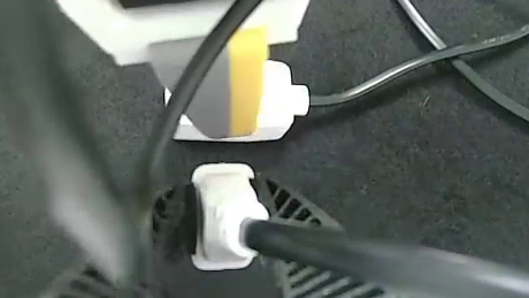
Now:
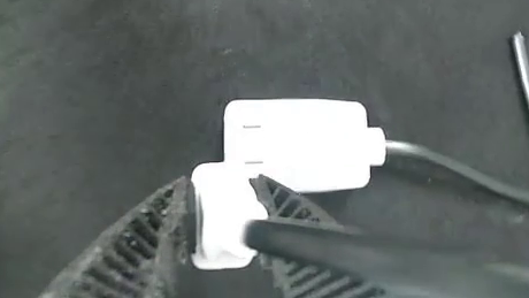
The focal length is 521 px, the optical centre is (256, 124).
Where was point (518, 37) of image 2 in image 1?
out of view
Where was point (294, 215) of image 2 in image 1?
on the gripper
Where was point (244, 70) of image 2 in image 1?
hidden
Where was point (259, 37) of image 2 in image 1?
hidden
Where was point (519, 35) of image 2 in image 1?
out of view
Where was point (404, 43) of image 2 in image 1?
out of view
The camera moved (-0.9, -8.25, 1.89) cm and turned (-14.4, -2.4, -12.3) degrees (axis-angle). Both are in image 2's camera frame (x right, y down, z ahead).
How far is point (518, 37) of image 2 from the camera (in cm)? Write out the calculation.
Match in image 1: out of view, so can't triangulate
Depth by eye ≈ 20.5 cm
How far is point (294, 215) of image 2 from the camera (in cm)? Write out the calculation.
Match in image 1: it moves with the camera, so can't triangulate
Depth by eye ≈ 11.7 cm
